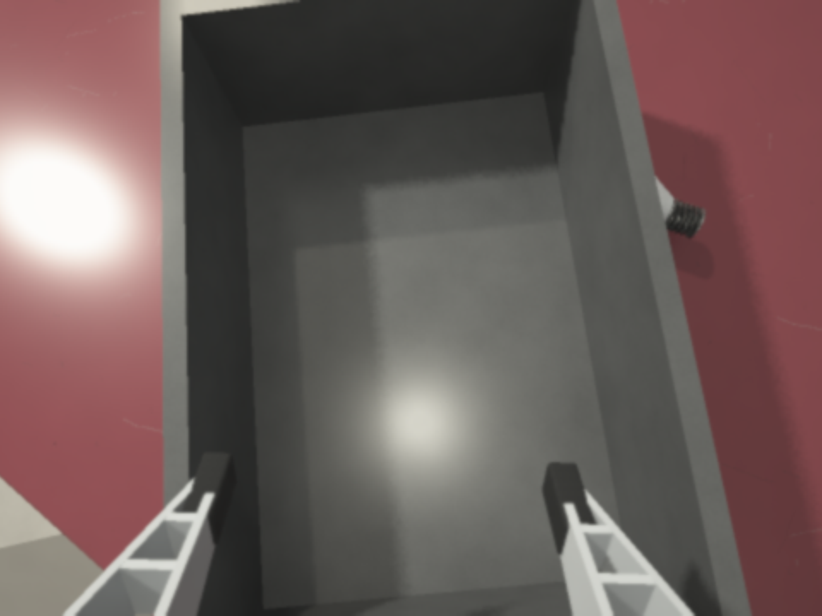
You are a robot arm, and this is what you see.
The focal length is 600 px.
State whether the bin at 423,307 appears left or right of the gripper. right
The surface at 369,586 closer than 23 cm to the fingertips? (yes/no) yes
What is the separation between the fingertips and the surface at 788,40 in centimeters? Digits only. 29.3
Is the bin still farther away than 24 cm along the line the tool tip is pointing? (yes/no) no
